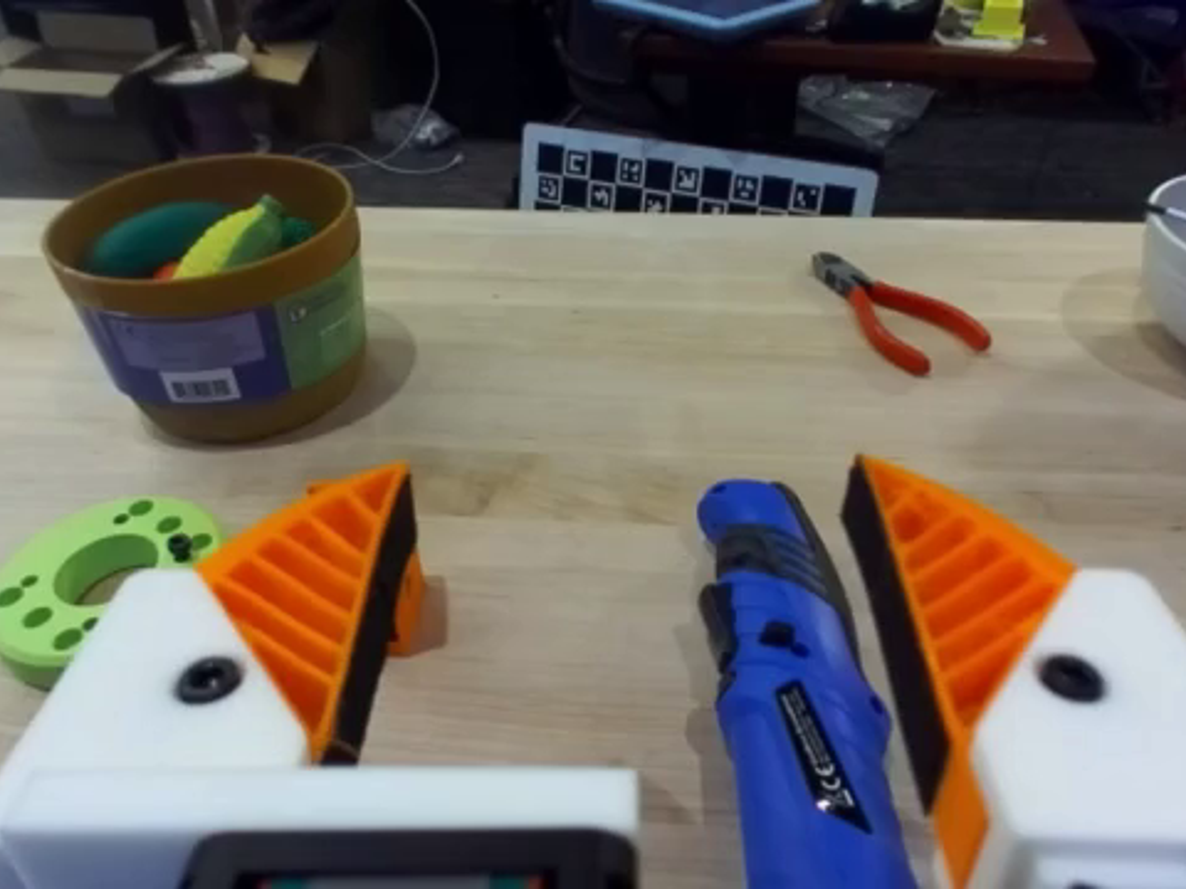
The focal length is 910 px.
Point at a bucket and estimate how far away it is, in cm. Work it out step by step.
Position in the image: (231, 349)
Endpoints: (87, 329), (359, 268)
Size in the image = sqrt((359 - 87)^2 + (329 - 268)^2) = 279 px
True size ≈ 12.1 cm
Distance = focal length * true size / size in the image = 910 * 12.1 / 279 = 39.5 cm
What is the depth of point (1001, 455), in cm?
43.8
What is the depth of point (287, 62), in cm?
303.5
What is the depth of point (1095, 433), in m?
0.452
